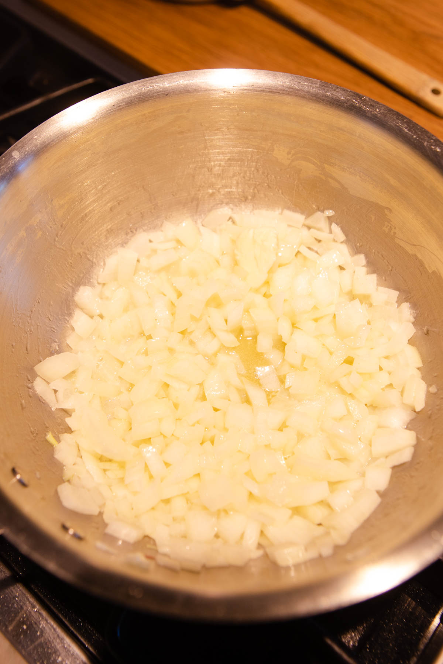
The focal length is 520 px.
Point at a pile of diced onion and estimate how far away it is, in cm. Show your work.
Location: (236, 390)
Edge pixels: (63, 473), (408, 308)
Size in the image = √((408 − 63)² + (473 − 308)²) = 382 px
Actual size ≈ 18.0 cm
Distance from the camera = focal length × actual size ÷ size in the image = 520 × 18.0 ÷ 382 = 24.5 cm
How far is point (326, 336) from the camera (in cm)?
26.4
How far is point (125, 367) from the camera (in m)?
0.251
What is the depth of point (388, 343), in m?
0.255
